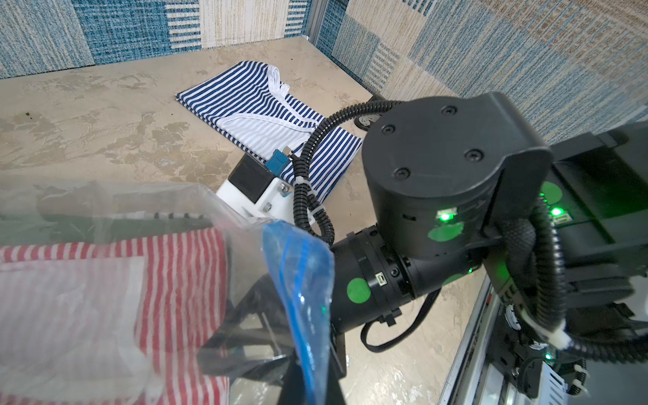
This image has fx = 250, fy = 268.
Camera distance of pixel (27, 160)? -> The camera is 28 cm from pixel (27, 160).
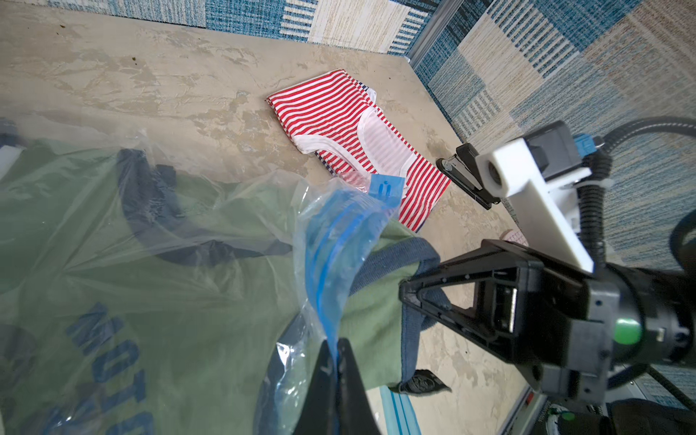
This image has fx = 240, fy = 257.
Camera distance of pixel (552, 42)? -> The camera is 48 cm from pixel (552, 42).
